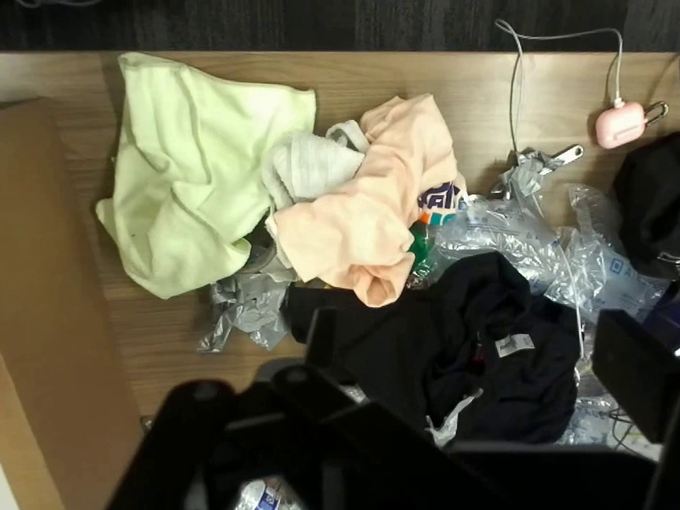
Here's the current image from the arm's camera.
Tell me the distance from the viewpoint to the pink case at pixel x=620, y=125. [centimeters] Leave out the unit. 68.5
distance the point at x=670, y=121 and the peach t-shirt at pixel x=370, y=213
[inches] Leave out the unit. 18.9
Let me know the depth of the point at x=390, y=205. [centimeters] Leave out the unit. 58.2
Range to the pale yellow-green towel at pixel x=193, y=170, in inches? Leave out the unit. 24.1
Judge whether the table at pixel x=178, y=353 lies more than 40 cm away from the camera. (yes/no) Yes.
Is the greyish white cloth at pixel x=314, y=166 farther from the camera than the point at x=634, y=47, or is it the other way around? point at x=634, y=47
